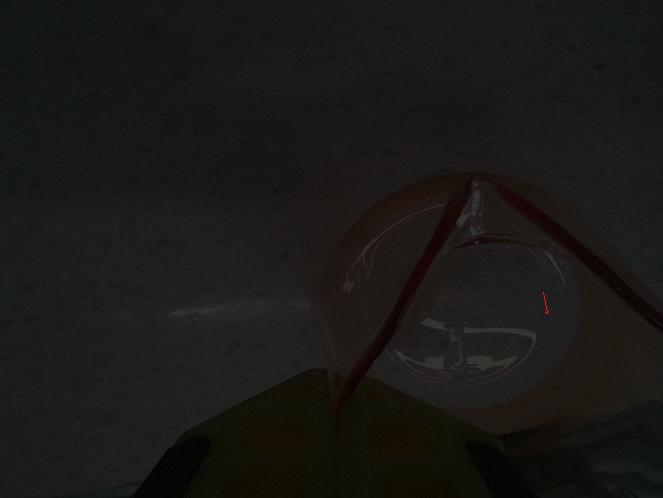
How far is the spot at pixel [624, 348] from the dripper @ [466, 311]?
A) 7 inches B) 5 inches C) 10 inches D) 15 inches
B
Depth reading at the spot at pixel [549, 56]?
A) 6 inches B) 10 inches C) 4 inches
A
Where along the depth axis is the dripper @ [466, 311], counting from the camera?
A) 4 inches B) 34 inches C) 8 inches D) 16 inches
C
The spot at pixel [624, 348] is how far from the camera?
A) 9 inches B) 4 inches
A
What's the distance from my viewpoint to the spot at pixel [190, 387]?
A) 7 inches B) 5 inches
A
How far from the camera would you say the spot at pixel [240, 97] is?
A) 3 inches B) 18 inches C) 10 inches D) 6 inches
D
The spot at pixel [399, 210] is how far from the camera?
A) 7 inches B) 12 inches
A
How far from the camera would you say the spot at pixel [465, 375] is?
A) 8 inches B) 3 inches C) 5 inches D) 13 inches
A
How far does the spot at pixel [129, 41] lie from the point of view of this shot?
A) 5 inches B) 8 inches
A
